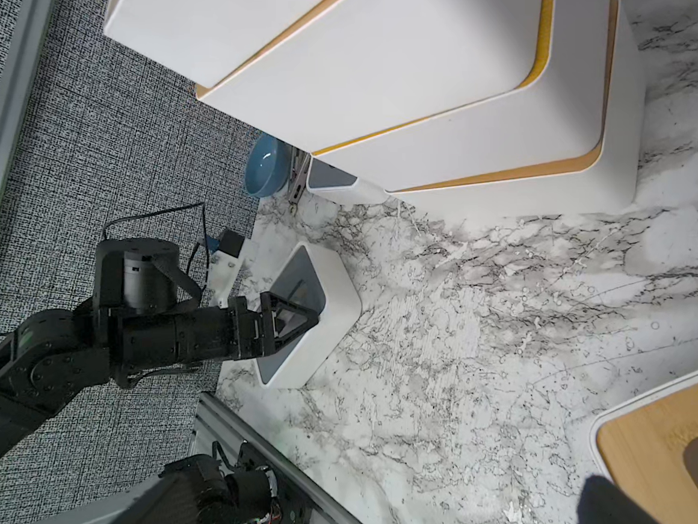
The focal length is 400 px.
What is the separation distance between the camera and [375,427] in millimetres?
491

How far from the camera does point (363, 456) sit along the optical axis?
1.630 ft

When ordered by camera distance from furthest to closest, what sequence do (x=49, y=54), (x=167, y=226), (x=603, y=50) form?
(x=167, y=226), (x=49, y=54), (x=603, y=50)

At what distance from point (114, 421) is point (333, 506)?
500mm

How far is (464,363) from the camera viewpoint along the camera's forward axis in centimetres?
41.4

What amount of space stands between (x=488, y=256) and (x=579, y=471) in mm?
201

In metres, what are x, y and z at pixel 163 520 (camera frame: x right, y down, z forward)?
(-0.038, 0.051, 0.088)

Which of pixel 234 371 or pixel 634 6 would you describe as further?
pixel 234 371

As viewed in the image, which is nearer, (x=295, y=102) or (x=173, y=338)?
(x=295, y=102)

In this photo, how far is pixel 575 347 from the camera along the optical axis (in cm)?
33.3

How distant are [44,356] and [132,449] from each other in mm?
535

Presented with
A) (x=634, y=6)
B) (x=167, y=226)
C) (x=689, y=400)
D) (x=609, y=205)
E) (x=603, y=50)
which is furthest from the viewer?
(x=167, y=226)

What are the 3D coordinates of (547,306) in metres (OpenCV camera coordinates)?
(0.186, 0.039, 0.358)

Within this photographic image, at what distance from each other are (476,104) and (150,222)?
72.7cm

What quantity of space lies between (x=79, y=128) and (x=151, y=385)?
447 millimetres

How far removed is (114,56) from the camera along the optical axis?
74.8cm

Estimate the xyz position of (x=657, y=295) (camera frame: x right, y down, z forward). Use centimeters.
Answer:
(24.3, 2.5, 29.4)

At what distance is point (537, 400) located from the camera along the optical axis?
348 mm

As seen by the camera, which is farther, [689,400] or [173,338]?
[173,338]

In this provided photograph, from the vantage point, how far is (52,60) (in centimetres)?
69.9

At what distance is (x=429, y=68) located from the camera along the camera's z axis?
0.20 meters

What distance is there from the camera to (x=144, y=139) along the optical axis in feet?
2.58

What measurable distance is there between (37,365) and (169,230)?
1.583 ft
